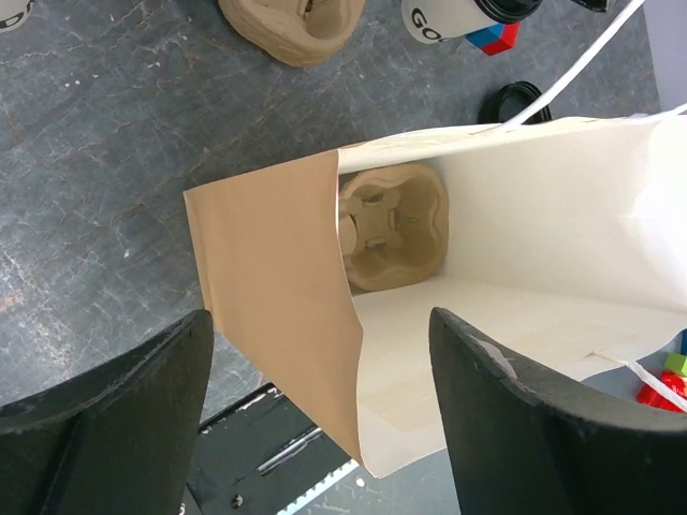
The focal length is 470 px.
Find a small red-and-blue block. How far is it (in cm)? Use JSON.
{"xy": [496, 38], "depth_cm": 48.0}
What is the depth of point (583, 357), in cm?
23.1
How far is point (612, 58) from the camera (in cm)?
60.8
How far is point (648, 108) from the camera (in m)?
0.65
